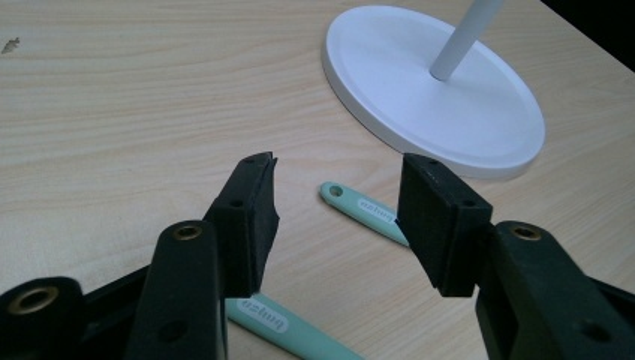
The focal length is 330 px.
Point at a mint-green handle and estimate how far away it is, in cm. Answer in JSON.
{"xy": [360, 206], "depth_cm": 18.7}
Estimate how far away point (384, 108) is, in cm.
23.8
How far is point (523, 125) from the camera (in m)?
0.281
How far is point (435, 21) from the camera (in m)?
0.347
